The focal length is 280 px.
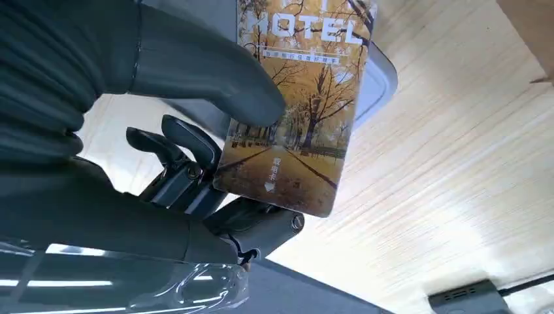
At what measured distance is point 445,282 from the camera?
0.281 m

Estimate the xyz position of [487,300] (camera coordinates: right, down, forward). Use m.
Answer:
(0.215, 0.145, 0.287)

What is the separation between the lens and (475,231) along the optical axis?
9.12 inches

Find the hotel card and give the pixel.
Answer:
(296, 105)

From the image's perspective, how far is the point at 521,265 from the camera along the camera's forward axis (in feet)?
0.846

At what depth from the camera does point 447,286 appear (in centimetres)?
28.7

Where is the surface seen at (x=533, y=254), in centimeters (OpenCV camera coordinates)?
(22.4, 8.3, 24.5)

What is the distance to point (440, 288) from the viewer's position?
29.0cm

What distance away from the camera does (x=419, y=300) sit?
309mm

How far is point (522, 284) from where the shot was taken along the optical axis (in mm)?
281

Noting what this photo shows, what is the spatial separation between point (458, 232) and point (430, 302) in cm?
12.2

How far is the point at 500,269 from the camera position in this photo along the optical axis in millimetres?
263
